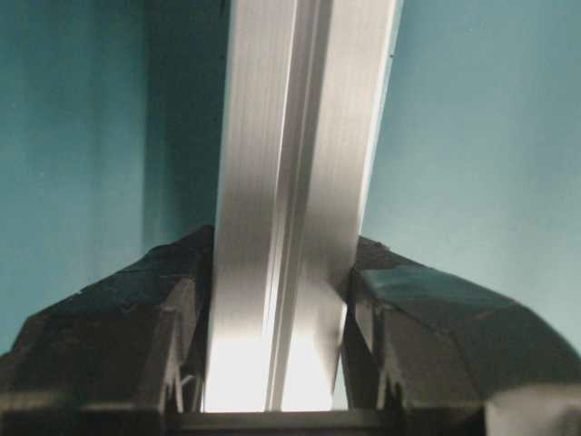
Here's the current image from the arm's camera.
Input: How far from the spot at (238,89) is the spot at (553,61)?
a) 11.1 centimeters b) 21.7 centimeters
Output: a
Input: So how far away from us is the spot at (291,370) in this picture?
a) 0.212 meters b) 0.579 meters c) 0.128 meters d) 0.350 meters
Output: c
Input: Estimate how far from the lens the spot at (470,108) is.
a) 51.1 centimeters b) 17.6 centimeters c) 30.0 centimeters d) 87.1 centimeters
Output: b
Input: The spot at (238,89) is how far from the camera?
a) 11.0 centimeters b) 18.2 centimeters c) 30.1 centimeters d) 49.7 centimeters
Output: a
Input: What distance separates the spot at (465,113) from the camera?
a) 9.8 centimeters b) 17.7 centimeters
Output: b
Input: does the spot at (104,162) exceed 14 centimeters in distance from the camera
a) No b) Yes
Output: b
